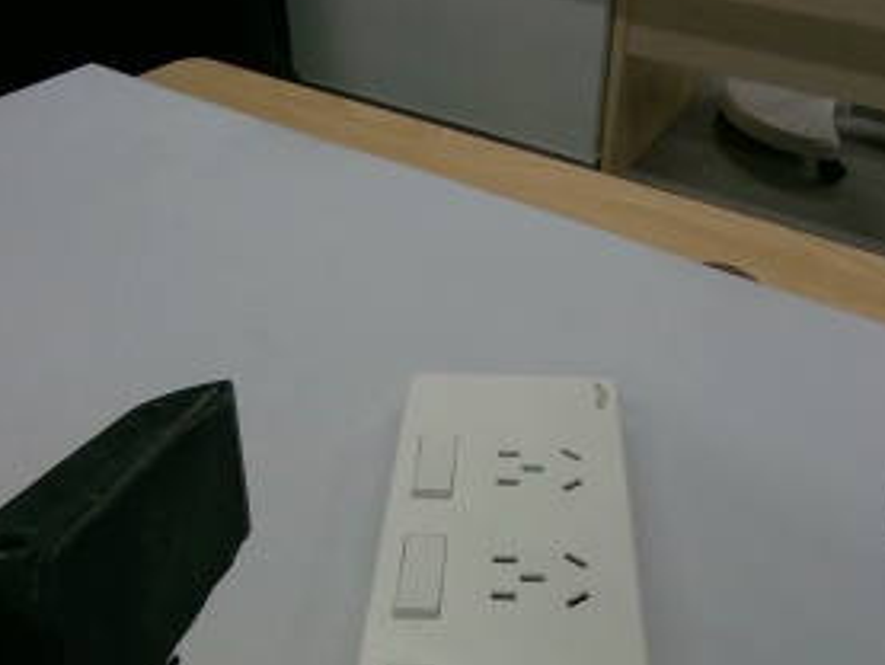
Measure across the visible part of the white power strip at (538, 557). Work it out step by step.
True span: about 8.3 cm
Edges: (378, 557), (634, 557)
Span in pixels = 634 - 378 = 256 px
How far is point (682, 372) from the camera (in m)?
0.325
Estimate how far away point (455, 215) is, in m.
0.422
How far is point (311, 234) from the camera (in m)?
0.404
